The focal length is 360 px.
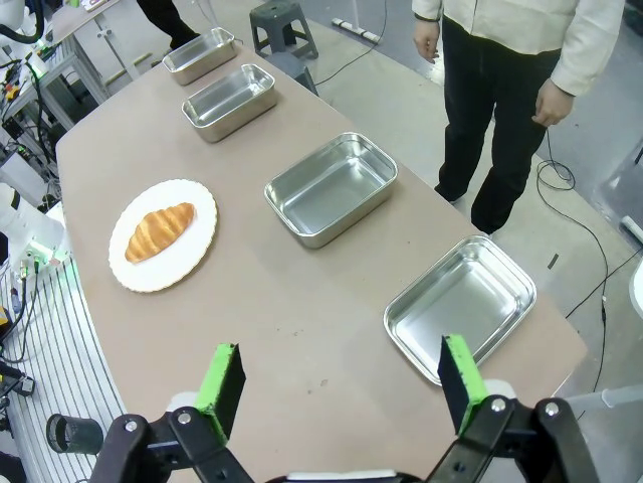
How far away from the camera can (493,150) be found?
3.460ft

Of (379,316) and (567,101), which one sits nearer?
(379,316)

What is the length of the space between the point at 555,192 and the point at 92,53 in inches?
144.99

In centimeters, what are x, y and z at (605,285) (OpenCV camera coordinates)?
(125.7, 15.9, 125.5)

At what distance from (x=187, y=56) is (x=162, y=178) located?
43.3 cm

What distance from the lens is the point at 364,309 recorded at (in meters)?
0.489

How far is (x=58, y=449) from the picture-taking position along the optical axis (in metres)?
0.480

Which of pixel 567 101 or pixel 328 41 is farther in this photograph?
pixel 328 41

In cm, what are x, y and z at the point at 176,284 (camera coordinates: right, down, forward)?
(-23.7, 5.7, 55.5)

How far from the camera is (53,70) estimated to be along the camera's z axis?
1068 mm

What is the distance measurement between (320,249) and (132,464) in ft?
1.556

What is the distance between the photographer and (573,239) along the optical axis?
1.375m

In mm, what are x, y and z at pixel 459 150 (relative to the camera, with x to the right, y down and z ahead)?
(508, -365, 1241)

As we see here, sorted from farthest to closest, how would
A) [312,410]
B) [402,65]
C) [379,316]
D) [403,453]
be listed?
[402,65] > [379,316] > [312,410] > [403,453]

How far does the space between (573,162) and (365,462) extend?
1.849 meters

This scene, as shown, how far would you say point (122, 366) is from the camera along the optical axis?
0.504 m

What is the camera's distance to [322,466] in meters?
0.402

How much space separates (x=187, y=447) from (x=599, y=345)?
5.378 feet

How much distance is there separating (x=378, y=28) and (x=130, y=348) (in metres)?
2.574

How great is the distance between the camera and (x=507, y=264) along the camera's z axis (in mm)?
434

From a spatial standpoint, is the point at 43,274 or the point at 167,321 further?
the point at 43,274

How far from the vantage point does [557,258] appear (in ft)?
4.456

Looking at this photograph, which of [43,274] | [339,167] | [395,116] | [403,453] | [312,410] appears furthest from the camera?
[395,116]
